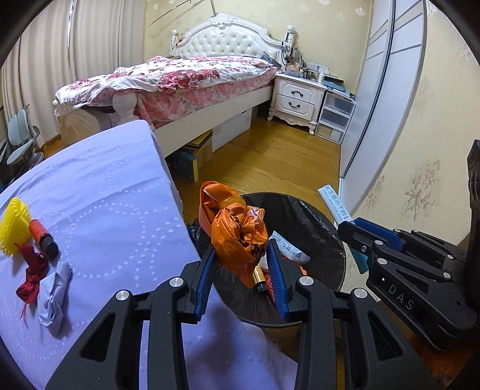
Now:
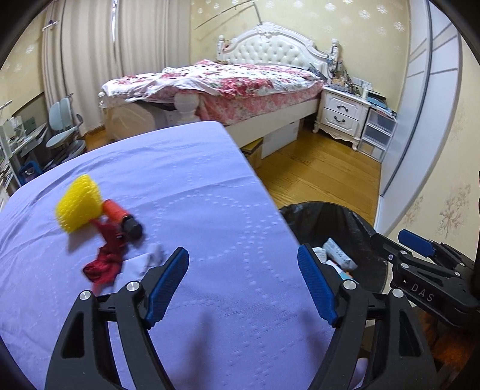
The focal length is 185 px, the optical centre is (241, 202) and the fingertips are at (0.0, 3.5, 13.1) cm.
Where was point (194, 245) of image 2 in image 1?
[94, 262]
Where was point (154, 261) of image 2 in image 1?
[60, 280]
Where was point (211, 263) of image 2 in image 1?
[106, 280]
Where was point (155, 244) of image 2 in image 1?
[64, 262]
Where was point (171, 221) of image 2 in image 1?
[80, 236]
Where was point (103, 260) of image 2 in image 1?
[29, 281]
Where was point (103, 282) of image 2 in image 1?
[30, 302]
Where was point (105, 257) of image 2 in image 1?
[30, 278]
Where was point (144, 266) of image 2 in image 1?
[51, 286]
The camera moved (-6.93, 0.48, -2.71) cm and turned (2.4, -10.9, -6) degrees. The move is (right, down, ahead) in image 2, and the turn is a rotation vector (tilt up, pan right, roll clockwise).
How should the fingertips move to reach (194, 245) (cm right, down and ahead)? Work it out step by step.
In image 1: (94, 262)
Lens distortion: too large to triangulate
Estimated depth ≈ 17.1 cm
Right of the camera ≈ -4.5 cm
Down from the camera ≈ 4.2 cm
From the fingertips = (right, down, depth) - fingertips = (-4.5, 4.2, 17.1) - (0.0, 3.5, 13.1) = (-4.5, 0.7, 4.0) cm
Would closing now pinch that exact spot? no
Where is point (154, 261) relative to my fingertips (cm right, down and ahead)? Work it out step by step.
In image 1: (60, 280)
Lens distortion: too large to triangulate
Estimated depth ≈ 14.5 cm
Right of the camera ≈ -7.8 cm
Down from the camera ≈ 5.3 cm
From the fingertips = (right, down, depth) - fingertips = (-7.8, 5.3, 14.5) - (0.0, 3.5, 13.1) = (-7.8, 1.8, 1.4) cm
Would closing now pinch that exact spot? no
